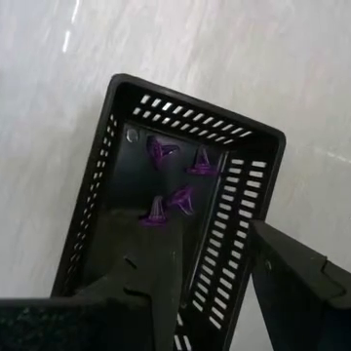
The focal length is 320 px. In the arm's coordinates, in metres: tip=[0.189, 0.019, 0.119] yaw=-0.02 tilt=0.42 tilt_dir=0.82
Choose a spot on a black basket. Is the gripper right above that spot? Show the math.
Black basket: at (166, 204)
Where the gripper would land: (154, 197)
Error right in the image: about 0.008 m
Error up in the image: about -0.005 m
Image right, in the arm's axes = (cos(yaw), sin(yaw)) = (cos(-0.02), sin(-0.02)) = (1.000, -0.020)
Image up, in the arm's axes = (-sin(yaw), cos(yaw)) = (0.020, 1.000)
Move = error right * image right + error up * image up = 0.008 * (1.000, -0.020) + (-0.005) * (0.020, 1.000) = (0.008, -0.005) m
Target = tip + move = (0.189, 0.019) + (0.008, -0.005) = (0.197, 0.014) m
Distance to move = sqrt(0.008^2 + (-0.005)^2) = 0.009 m
Lined up (within 0.02 m)? 0.009 < 0.02, so yes
